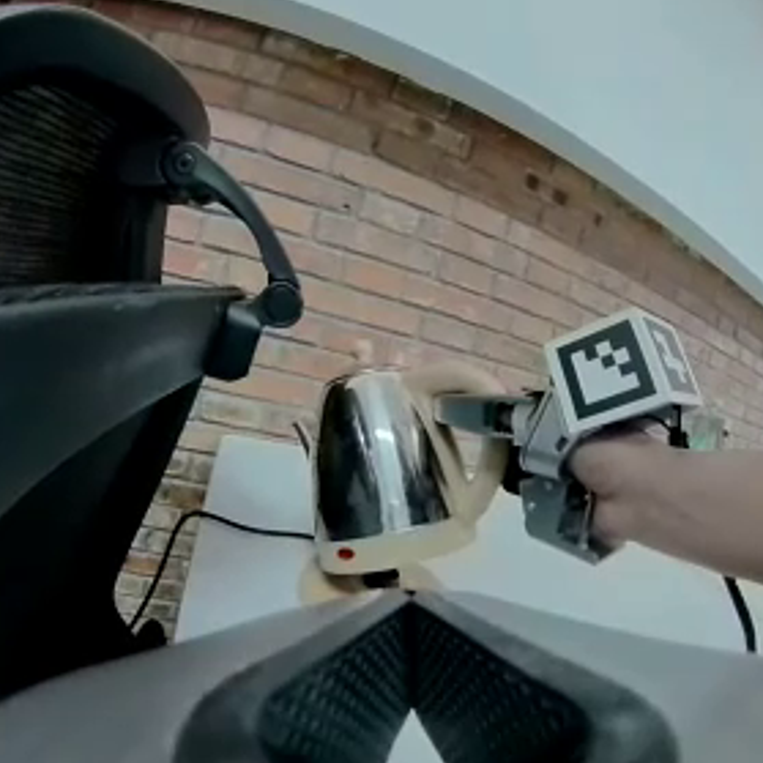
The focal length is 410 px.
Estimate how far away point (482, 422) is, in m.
0.311
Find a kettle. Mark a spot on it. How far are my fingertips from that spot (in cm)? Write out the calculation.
Where the fingertips would meet: at (439, 573), depth: about 11.0 cm
Kettle: at (403, 496), depth: about 33.5 cm
Ahead = object depth - fingertip depth = 33.5 - 11.0 = 22.5 cm
Right of the fingertips: about -1.5 cm
Down from the fingertips: about 4.0 cm
Total distance = sqrt(ahead^2 + right^2 + down^2) = sqrt(22.5^2 + (-1.5)^2 + 4.0^2) = 22.9 cm
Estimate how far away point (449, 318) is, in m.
0.802
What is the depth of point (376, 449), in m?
0.346
